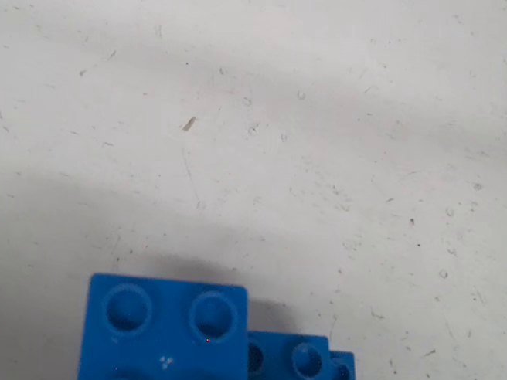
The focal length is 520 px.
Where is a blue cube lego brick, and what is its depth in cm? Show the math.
Position in the image: (162, 371)
Edge pixels: (79, 366), (247, 375)
Size in the image = sqrt((247 - 79)^2 + (375 - 366)^2) = 168 px
Actual size: about 3.0 cm
Distance = focal length * actual size / size in the image = 520 * 3.0 / 168 = 9.3 cm
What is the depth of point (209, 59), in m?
0.242
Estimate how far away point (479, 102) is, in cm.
26.2
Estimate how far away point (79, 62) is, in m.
0.229
